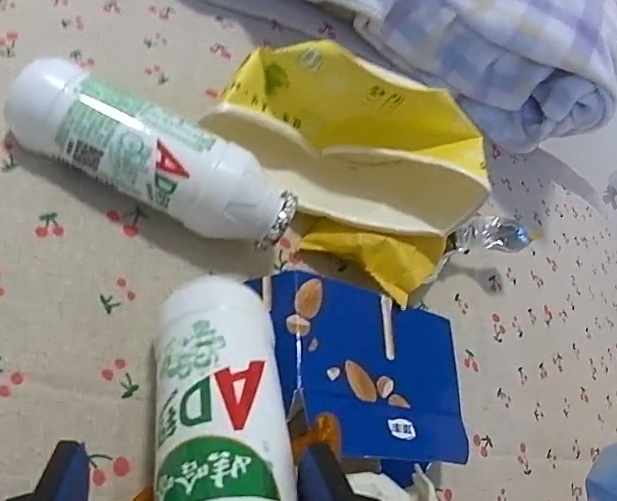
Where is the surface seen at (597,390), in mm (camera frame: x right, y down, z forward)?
(245, 100, 352)

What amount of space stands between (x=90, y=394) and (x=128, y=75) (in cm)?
15.6

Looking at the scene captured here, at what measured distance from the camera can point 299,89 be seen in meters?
0.225

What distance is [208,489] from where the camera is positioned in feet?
0.319

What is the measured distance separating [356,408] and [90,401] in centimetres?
9.1

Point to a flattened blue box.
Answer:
(368, 380)

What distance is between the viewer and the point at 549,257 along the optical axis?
395 mm

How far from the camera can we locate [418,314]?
22.0 centimetres

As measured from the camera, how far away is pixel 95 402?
140 mm

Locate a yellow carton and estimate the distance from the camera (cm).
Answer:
(352, 144), 23.4 cm

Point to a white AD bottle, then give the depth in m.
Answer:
(221, 469), 0.101 m

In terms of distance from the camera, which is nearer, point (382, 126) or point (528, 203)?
point (382, 126)

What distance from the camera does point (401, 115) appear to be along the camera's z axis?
0.221 meters

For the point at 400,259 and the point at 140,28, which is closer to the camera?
the point at 400,259

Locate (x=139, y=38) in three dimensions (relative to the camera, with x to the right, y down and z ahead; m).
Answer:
(-0.083, -0.117, 0.242)

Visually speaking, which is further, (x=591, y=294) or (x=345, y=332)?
(x=591, y=294)

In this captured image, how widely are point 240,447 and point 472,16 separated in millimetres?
316

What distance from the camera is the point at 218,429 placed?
110 mm

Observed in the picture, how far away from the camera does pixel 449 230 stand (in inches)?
8.76
